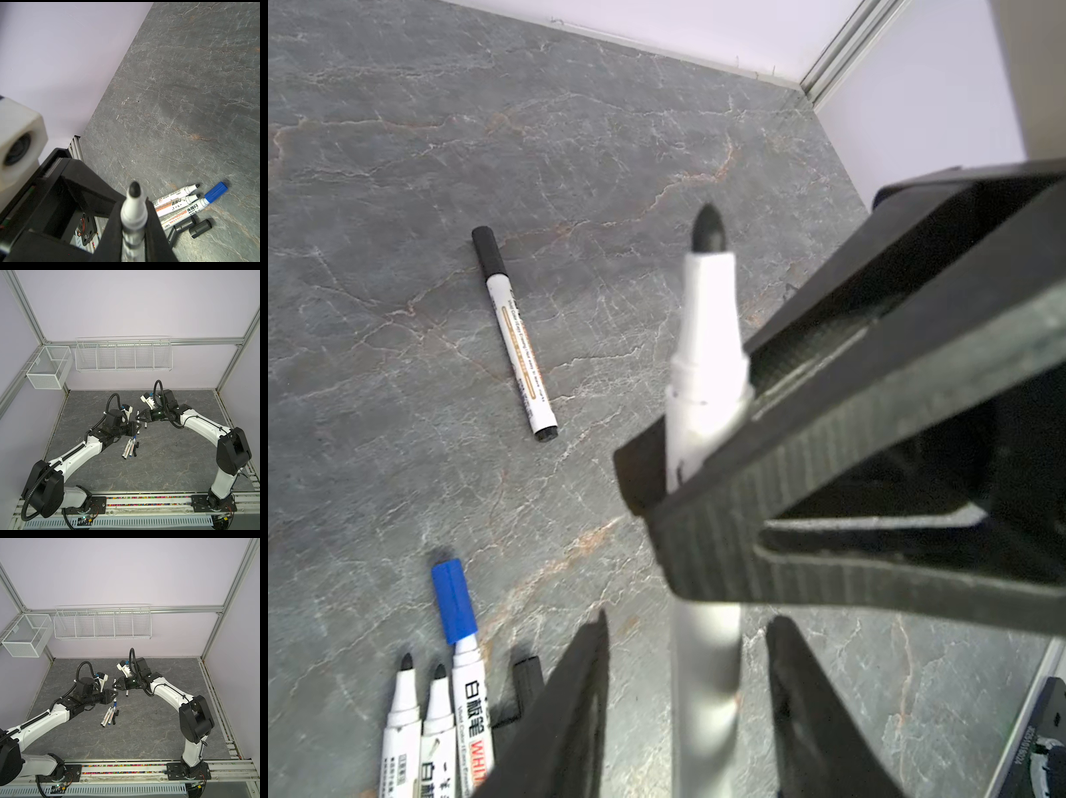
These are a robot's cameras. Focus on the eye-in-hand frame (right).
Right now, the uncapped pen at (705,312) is 6.9 centimeters from the gripper tips.
